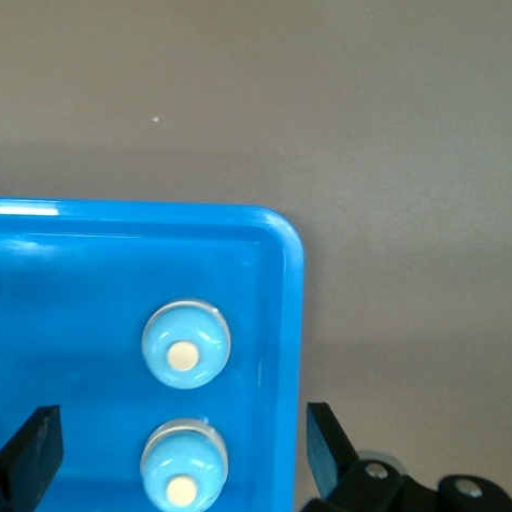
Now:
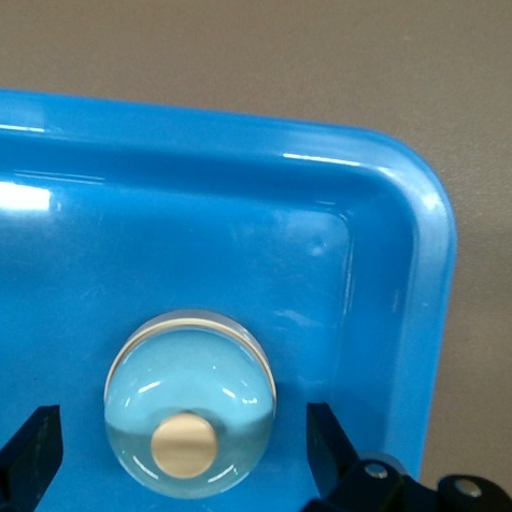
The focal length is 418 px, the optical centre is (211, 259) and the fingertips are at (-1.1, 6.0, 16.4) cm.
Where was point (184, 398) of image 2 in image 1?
[181, 335]
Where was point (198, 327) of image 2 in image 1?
[187, 305]
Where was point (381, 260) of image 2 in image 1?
[274, 266]
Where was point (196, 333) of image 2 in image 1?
[186, 308]
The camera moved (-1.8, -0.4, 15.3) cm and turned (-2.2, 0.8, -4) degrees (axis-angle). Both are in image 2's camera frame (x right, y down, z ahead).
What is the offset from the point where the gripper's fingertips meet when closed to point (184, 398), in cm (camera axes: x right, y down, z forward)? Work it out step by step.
Match in image 1: (181, 335)
Lens distortion: small
Corrected for the turn = (181, 335) rotated by (2.2, -0.8, 4) degrees = (171, 316)
Parallax in y = 316 - 398 = -82 px
Pixels from centre = 316 - 259 = 57 px
Depth = (focal length × move down - pixels from centre × move ahead) / parallax = (418 × (-0.4) - 57 × 15.3) / (-82) = (-167.2 - 872.1) / (-82) = -1039.3 / (-82) = 12.7 cm
Right of the camera = (x - centre x) × depth / focal length = (184 - 211) × 12.7 / 418 = -0.8 cm
Down from the camera = (y - centre y) × depth / focal length = (398 - 259) × 12.7 / 418 = 4.2 cm
From the fingertips = (right, down, depth) - fingertips = (-0.8, 4.2, 12.7) - (-1.1, 6.0, 16.4) = (0.3, -1.8, -3.7) cm
Between the fingers? no
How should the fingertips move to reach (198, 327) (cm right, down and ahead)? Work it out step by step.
Match in image 1: (187, 305)
Lens distortion: small
Corrected for the turn = (187, 305) rotated by (2.2, -0.8, 4) degrees = (179, 287)
Parallax in y = 287 - 327 = -40 px
Pixels from centre = 287 - 259 = 28 px
Depth = (focal length × move down - pixels from centre × move ahead) / parallax = (418 × (-0.4) - 28 × 15.3) / (-40) = (-167.2 - 428.4) / (-40) = -595.6 / (-40) = 14.9 cm
Right of the camera = (x - centre x) × depth / focal length = (198 - 211) × 14.9 / 418 = -0.5 cm
Down from the camera = (y - centre y) × depth / focal length = (327 - 259) × 14.9 / 418 = 2.4 cm
From the fingertips = (right, down, depth) - fingertips = (-0.5, 2.4, 14.9) - (-1.1, 6.0, 16.4) = (0.6, -3.6, -1.5) cm
Between the fingers? no
